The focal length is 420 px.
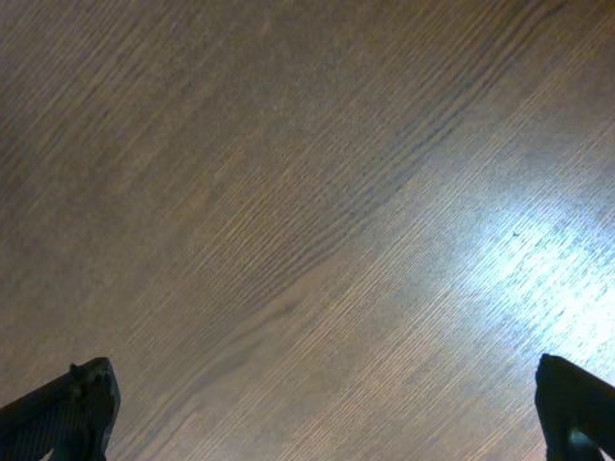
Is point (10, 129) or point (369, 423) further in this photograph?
point (369, 423)

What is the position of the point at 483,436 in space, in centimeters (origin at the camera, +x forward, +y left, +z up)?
(30.7, -13.2, -15.4)

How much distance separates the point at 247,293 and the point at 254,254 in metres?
0.028

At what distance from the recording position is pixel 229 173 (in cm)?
26.9

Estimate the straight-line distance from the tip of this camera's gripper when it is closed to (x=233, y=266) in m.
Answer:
0.190

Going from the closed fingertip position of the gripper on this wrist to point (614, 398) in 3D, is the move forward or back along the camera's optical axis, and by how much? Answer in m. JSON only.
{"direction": "back", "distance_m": 0.024}

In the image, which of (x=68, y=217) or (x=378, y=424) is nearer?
(x=68, y=217)

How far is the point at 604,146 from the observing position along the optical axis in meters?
0.280

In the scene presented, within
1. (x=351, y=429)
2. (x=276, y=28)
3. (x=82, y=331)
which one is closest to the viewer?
(x=276, y=28)

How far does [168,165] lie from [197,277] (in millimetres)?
75

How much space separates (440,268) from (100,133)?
239 millimetres

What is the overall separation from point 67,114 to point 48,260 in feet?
0.308

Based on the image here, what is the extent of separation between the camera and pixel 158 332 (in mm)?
281

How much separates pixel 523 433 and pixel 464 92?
0.835 ft

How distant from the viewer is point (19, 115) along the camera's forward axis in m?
0.257

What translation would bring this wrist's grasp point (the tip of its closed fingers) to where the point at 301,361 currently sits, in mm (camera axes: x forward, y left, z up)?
(195, 6, -57)

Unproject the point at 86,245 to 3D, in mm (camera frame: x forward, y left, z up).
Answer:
(271, 143, -10)

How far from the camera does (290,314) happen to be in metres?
0.285

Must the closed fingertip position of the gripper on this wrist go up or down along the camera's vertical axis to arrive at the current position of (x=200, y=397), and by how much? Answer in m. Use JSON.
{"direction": "down", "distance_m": 0.082}

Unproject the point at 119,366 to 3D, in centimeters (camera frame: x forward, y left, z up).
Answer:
(28.3, 12.7, -9.2)

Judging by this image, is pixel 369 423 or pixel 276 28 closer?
pixel 276 28

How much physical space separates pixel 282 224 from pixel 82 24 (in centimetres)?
17.2

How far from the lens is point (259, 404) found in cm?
29.3

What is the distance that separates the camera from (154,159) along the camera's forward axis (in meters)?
0.265

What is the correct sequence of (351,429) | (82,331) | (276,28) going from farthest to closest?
(351,429)
(82,331)
(276,28)

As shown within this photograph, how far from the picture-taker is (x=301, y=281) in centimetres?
28.2

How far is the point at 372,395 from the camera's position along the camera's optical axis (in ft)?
0.974
